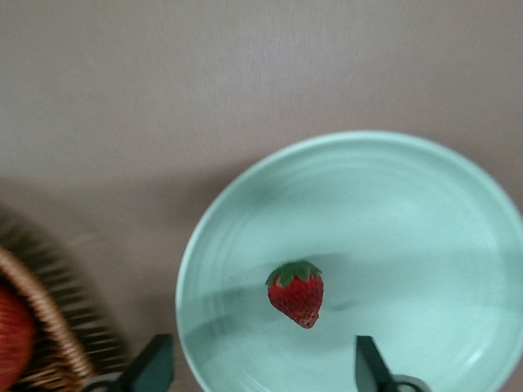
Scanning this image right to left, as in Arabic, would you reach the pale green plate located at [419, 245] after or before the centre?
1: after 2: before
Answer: 2
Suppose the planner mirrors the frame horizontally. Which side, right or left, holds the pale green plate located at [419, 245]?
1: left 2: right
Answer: 1
